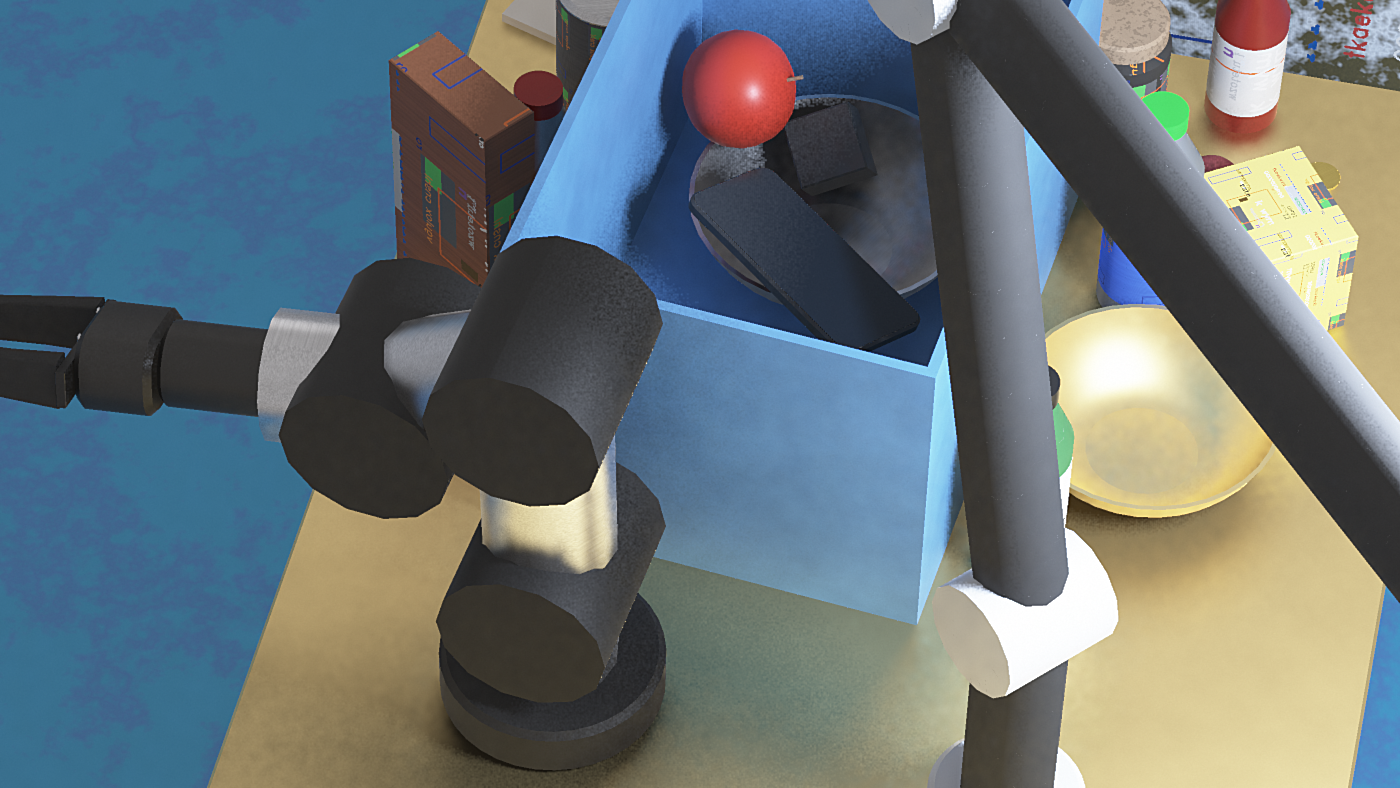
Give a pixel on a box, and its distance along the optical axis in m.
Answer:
(456,158), 3.048 m

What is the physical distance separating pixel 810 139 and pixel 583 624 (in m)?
0.464

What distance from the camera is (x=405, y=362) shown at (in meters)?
2.797

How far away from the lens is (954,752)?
2895 millimetres

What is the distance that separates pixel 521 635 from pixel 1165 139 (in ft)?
1.912

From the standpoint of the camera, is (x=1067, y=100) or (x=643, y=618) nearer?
(x=1067, y=100)

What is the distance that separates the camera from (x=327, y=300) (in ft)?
14.055

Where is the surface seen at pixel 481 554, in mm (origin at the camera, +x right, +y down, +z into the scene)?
(-122, 89, 2847)

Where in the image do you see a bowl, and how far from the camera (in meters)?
(1150, 415), 3.104 meters

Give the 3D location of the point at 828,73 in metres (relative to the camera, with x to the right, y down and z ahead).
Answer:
(0.081, -0.203, 3.232)

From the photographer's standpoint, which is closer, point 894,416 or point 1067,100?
point 1067,100

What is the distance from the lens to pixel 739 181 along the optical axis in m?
3.119

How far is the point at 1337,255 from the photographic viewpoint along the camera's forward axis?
10.184ft

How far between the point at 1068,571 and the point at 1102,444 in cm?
36.3

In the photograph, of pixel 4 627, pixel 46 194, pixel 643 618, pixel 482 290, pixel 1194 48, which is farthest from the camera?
pixel 46 194

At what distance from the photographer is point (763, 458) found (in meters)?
2.932

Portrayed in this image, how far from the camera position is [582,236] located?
3054mm

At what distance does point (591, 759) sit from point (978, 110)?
564 millimetres

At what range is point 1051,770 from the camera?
2.844 metres
